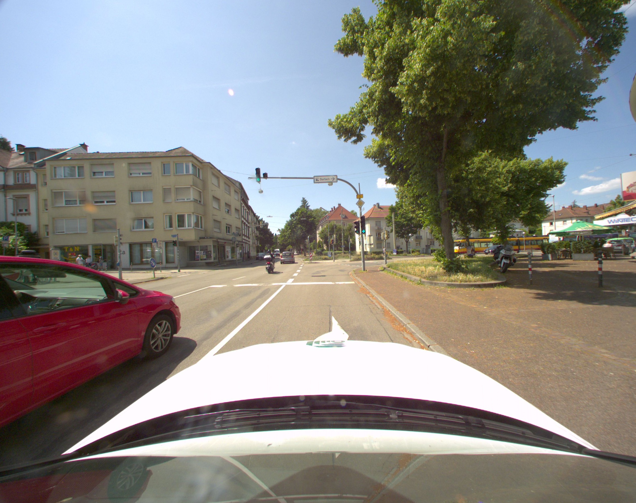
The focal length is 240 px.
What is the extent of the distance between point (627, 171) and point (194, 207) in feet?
108

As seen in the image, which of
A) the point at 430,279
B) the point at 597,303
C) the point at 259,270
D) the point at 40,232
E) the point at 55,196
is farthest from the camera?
the point at 40,232

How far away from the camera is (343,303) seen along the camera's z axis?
673 cm

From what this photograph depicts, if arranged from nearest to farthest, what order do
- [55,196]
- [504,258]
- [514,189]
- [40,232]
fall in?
[504,258] → [514,189] → [55,196] → [40,232]

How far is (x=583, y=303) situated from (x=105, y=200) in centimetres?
3650

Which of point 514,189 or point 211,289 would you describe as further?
point 514,189

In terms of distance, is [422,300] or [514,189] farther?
[514,189]

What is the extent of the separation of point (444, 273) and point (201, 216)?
90.6 ft

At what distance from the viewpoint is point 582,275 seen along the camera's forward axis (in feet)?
30.3

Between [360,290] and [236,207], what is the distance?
115 ft

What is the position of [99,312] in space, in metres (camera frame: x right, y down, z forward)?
(-2.47, 0.68, 2.63)

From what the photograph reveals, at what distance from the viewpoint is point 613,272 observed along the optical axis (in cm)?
964

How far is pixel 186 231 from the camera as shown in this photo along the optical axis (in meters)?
26.0

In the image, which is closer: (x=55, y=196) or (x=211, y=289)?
(x=211, y=289)

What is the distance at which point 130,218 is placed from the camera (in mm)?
26012

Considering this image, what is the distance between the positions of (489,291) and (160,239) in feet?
97.1

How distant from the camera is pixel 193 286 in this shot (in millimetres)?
11007

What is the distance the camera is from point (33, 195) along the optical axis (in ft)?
92.0

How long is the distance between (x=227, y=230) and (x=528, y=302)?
35.3 meters

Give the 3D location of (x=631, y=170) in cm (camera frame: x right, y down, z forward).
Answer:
(1560, -396, 1202)

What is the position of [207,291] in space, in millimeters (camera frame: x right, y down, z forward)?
(-4552, 1631, 9461)

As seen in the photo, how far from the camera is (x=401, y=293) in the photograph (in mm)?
7371

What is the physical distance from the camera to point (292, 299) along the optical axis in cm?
743
